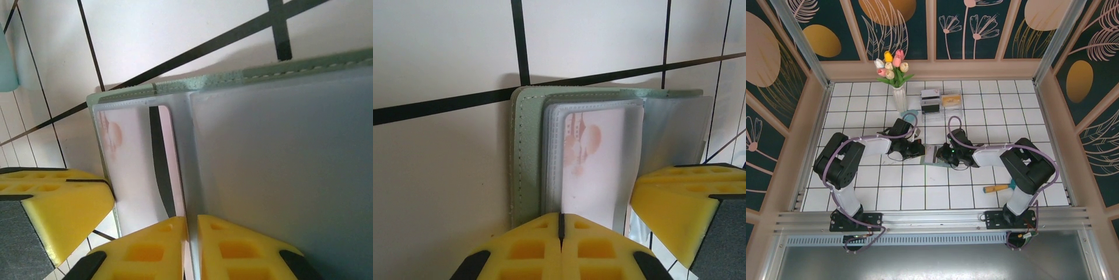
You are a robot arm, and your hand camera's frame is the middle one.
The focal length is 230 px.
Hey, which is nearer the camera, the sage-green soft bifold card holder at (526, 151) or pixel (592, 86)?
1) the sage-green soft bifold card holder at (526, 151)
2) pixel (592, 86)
1
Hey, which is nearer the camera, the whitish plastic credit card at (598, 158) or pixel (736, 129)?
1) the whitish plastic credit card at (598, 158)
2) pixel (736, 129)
1
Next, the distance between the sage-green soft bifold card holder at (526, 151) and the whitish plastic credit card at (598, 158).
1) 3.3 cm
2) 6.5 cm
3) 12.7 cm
1
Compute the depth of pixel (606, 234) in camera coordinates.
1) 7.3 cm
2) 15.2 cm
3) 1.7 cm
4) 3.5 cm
1
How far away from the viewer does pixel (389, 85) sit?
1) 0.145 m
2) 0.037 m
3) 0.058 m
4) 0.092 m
3
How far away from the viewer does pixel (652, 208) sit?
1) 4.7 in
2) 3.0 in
1
